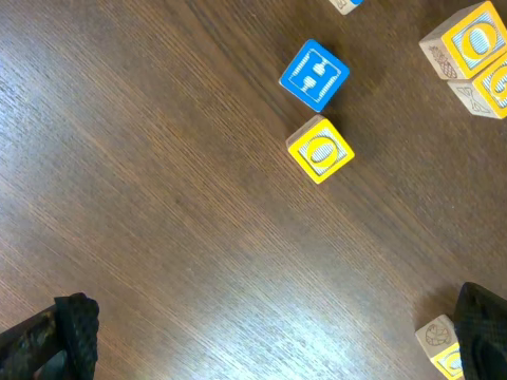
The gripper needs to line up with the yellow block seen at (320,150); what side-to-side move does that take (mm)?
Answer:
With respect to the gripper tips, the lateral displacement of the yellow block seen at (320,150) is 34 mm to the right.
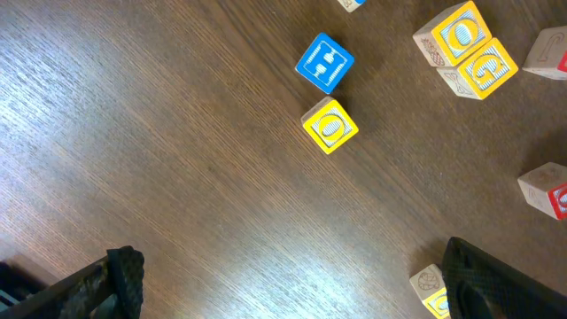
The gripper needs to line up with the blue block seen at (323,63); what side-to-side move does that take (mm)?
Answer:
With respect to the gripper tips, the lateral displacement of the blue block seen at (323,63) is 27 mm to the right.
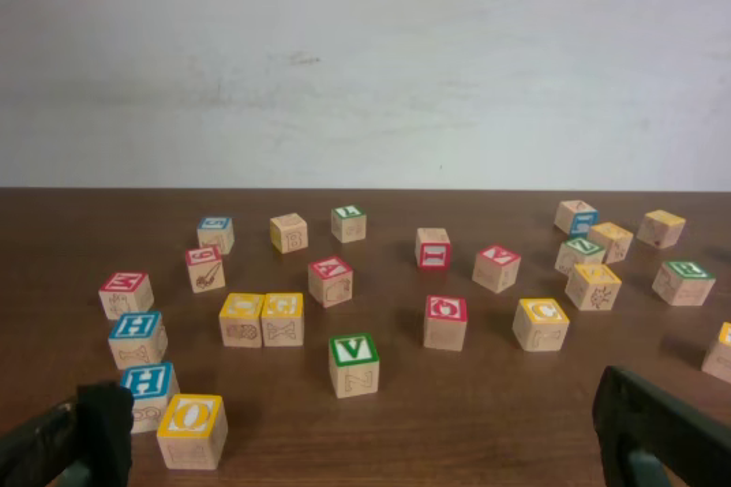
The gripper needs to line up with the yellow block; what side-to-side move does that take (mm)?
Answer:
With respect to the gripper tips, the lateral displacement of the yellow block is 146 mm to the right.
